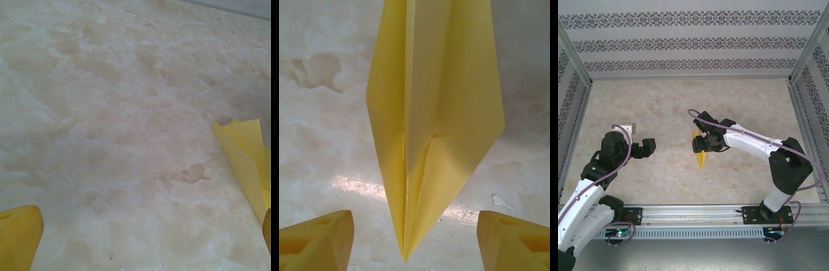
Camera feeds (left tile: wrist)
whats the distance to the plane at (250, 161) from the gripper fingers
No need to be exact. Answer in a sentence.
The plane at (250, 161) sits 26cm from the gripper's fingertips.

